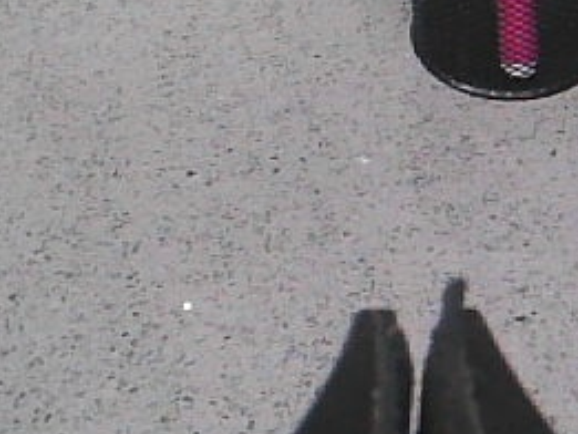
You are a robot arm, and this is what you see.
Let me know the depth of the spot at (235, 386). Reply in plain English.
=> The estimated depth of the spot at (235, 386) from the camera is 34.8 cm.
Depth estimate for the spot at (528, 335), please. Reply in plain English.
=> The camera's distance to the spot at (528, 335) comes out to 34.5 cm.
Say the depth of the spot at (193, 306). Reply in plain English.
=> From where the picture was taken, the spot at (193, 306) is about 36.8 cm away.
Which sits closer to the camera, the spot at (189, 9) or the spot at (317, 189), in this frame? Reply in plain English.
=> Of the spot at (189, 9) and the spot at (317, 189), the shallower in depth is the spot at (317, 189).
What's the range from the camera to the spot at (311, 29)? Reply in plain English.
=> Seen from the camera, the spot at (311, 29) lies at a depth of 44.8 cm.
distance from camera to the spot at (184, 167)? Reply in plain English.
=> The distance between the lens and the spot at (184, 167) is 40.8 cm.
